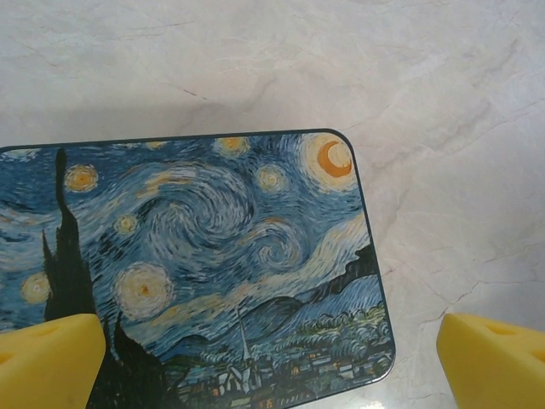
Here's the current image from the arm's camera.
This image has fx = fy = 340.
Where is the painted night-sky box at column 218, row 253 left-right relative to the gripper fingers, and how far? left 2.3 centimetres
